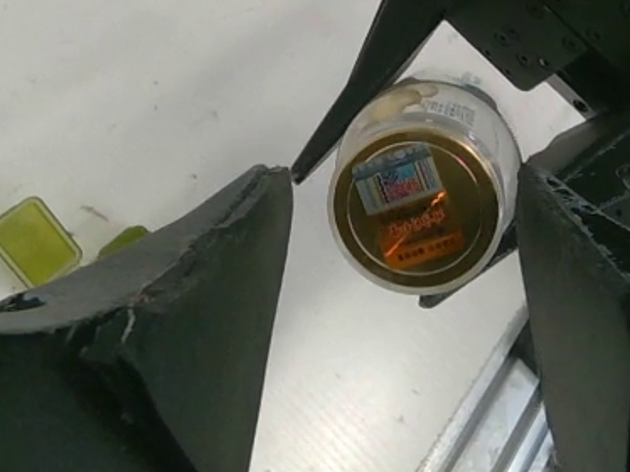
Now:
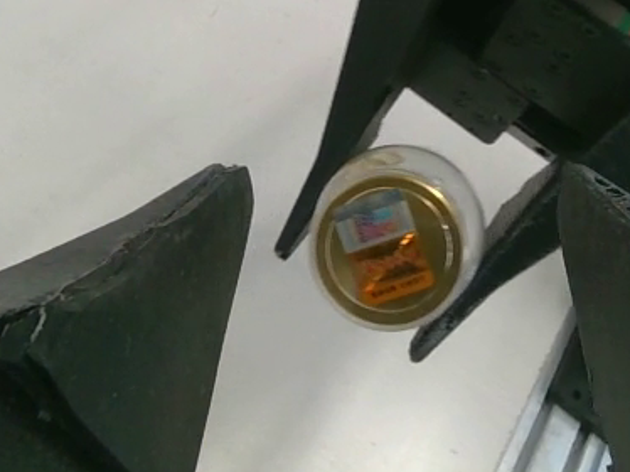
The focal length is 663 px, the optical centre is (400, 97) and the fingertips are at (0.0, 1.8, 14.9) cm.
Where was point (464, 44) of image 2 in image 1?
out of view
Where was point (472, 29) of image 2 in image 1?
out of view
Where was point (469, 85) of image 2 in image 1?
[520, 22]
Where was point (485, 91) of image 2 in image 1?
[538, 31]
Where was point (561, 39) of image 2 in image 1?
out of view
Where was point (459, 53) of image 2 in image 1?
out of view
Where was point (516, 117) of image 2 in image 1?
[564, 64]
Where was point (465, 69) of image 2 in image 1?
[522, 4]
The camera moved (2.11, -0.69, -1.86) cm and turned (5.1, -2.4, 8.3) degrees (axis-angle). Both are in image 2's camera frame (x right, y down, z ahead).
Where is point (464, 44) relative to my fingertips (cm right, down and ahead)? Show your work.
Match in image 1: out of view, so can't triangulate
Estimated depth ≈ 21.1 cm
Right of the camera = (x − centre x) × depth / focal length = (464 − 400) × 21.1 / 663 = 2.0 cm
Down from the camera = (y − centre y) × depth / focal length = (44 − 97) × 21.1 / 663 = -1.7 cm
Offset = (right, down, depth) − fingertips = (2.0, -1.7, 21.1) − (0.0, 1.8, 14.9) = (2.0, -3.5, 6.2) cm
Between the fingers? no
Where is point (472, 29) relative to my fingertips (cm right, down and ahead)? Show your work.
Match in image 1: out of view, so can't triangulate
Estimated depth ≈ 20.8 cm
Right of the camera = (x − centre x) × depth / focal length = (472 − 400) × 20.8 / 663 = 2.3 cm
Down from the camera = (y − centre y) × depth / focal length = (29 − 97) × 20.8 / 663 = -2.1 cm
Offset = (right, down, depth) − fingertips = (2.3, -2.1, 20.8) − (0.0, 1.8, 14.9) = (2.3, -3.9, 5.9) cm
Between the fingers? no
